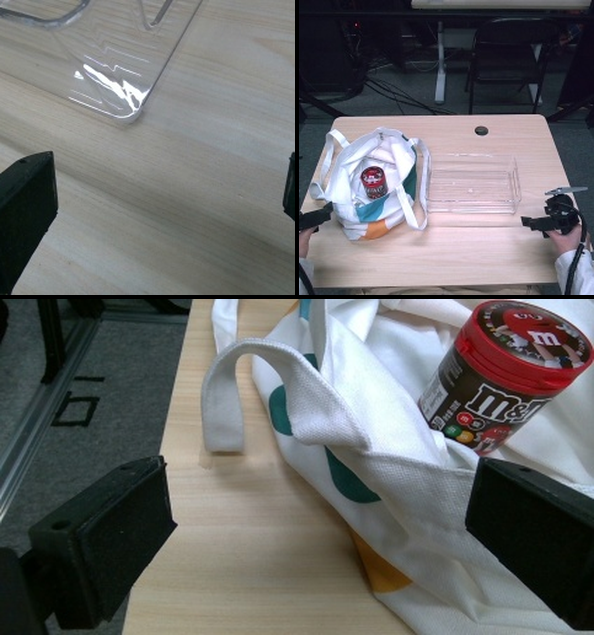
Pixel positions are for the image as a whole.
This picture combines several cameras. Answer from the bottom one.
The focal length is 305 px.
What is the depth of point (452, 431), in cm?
19.9
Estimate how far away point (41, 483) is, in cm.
82.7
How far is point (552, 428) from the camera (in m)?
0.222
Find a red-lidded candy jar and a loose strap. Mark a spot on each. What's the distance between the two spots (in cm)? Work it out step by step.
Red-lidded candy jar: pixel (500, 377), depth: about 15.9 cm
Loose strap: pixel (223, 397), depth: about 17.2 cm
Difference across the image: about 15.0 cm
Depth difference = 17.2 - 15.9 = 1.3 cm
Total distance = sqrt(difference across the image^2 + depth difference^2) = sqrt(15.0^2 + 1.3^2) = 15.1 cm
